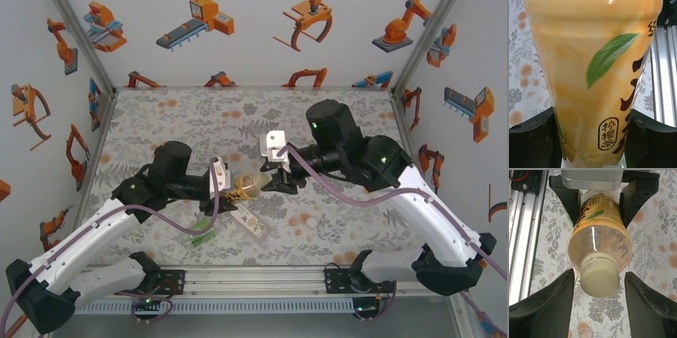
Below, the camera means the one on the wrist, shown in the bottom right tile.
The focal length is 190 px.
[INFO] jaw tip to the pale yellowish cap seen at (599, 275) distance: 4 millimetres
